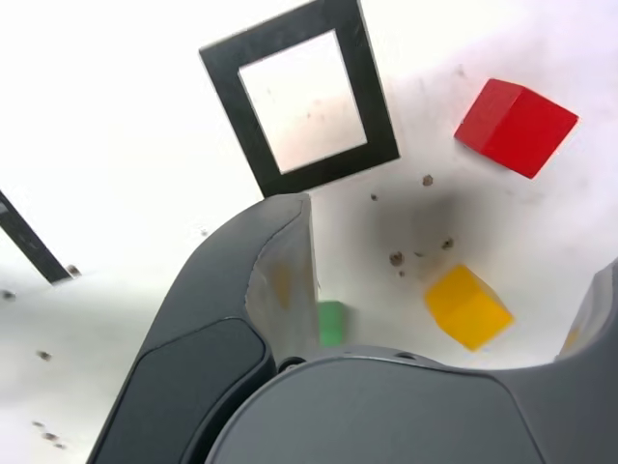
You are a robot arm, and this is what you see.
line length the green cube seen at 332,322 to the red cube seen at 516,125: 7.2 inches
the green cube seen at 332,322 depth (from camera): 11.6 inches
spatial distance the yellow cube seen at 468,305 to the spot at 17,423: 17.5 inches
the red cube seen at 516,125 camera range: 8.1 inches
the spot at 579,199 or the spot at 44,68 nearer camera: The spot at 44,68
